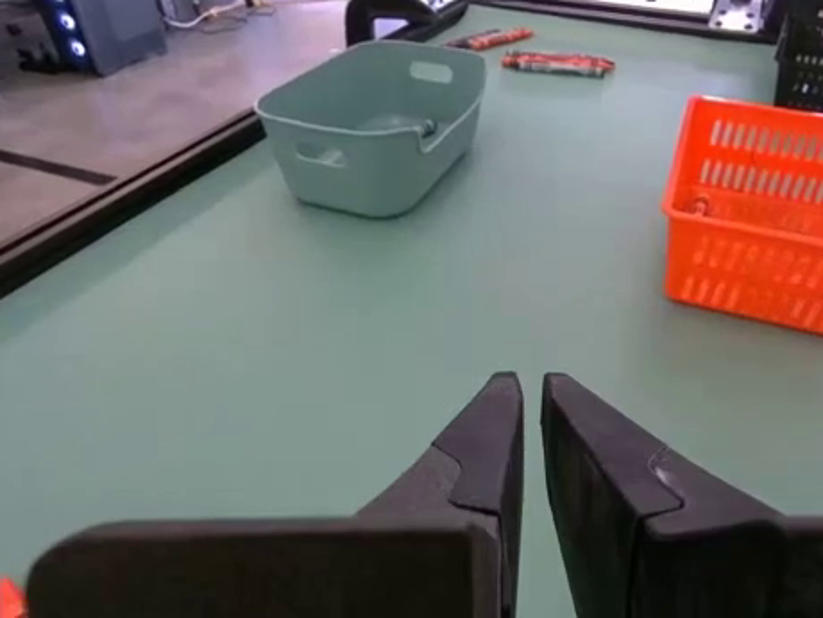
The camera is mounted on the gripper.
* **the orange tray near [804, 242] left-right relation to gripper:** Right
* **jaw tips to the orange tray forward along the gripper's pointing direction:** 157 mm
